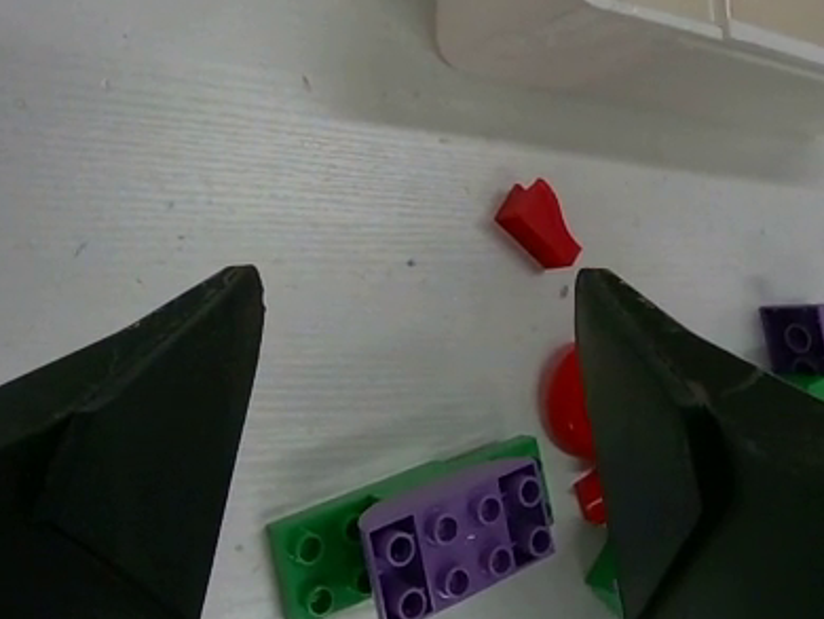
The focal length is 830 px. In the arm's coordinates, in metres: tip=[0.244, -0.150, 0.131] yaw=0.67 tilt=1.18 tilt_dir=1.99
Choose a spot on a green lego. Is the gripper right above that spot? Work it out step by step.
Green lego: pixel (313, 541)
Spot straight below the gripper: (224, 324)
Gap right in the image ~ 0.029 m
Gap up in the image ~ -0.065 m
Image right, in the arm's axes = (cos(yaw), sin(yaw)) = (cos(0.67), sin(0.67)) = (0.784, 0.621)
Image up, in the arm's axes = (-sin(yaw), cos(yaw)) = (-0.621, 0.784)
Move = gap right * image right + gap up * image up = 0.029 * (0.784, 0.621) + (-0.065) * (-0.621, 0.784) = (0.063, -0.033) m
New position = tip + move = (0.244, -0.150) + (0.063, -0.033) = (0.307, -0.183) m
Length of the move = sqrt(0.063**2 + (-0.033)**2) = 0.071 m
Lined up (within 0.02 m)? 0.071 >= 0.02, so no
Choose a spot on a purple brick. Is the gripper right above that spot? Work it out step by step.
Purple brick: pixel (440, 541)
Spot straight below the gripper: (224, 324)
Gap right in the image ~ 0.056 m
Gap up in the image ~ -0.063 m
Image right, in the arm's axes = (cos(yaw), sin(yaw)) = (cos(0.67), sin(0.67)) = (0.784, 0.621)
Image up, in the arm's axes = (-sin(yaw), cos(yaw)) = (-0.621, 0.784)
Move = gap right * image right + gap up * image up = 0.056 * (0.784, 0.621) + (-0.063) * (-0.621, 0.784) = (0.083, -0.015) m
New position = tip + move = (0.244, -0.150) + (0.083, -0.015) = (0.327, -0.165) m
Length of the move = sqrt(0.083**2 + (-0.015)**2) = 0.084 m
Lined up (within 0.02 m)? 0.084 >= 0.02, so no
